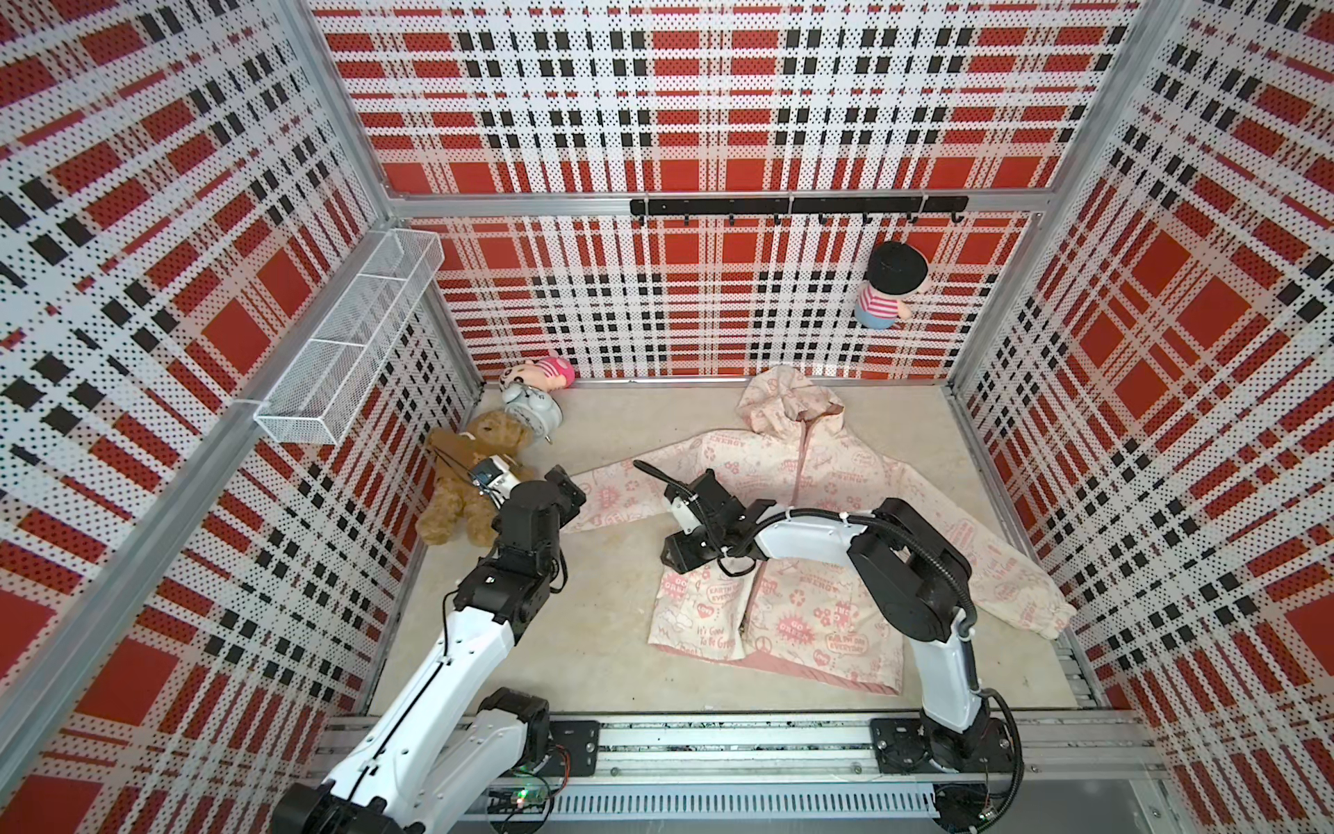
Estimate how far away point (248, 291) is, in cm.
64.9
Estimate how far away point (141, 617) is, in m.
0.520
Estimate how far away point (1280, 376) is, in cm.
58.2
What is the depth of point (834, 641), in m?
0.837
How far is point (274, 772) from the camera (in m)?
0.676
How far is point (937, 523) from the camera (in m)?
0.982
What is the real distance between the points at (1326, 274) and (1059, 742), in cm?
68.2
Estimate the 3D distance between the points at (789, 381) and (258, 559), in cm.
99.3
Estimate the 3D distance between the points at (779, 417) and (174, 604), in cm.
93.4
